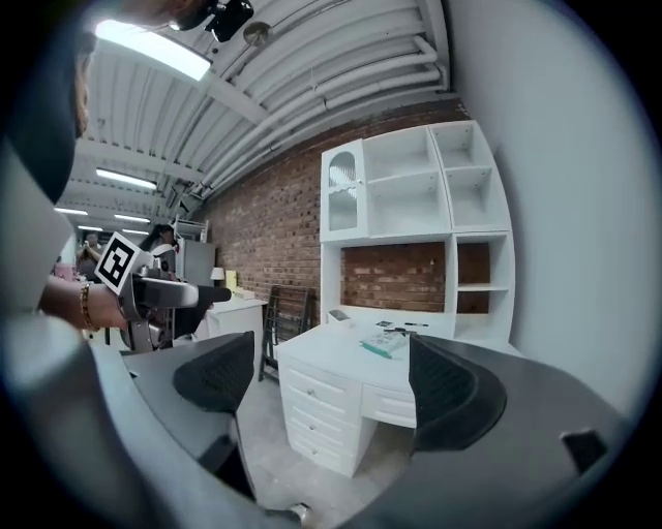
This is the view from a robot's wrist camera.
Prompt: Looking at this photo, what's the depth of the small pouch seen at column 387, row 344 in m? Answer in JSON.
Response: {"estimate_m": 0.57}

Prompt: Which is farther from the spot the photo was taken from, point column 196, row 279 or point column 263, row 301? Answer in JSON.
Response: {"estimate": "point column 196, row 279"}

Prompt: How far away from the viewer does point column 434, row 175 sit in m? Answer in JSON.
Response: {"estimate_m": 0.66}

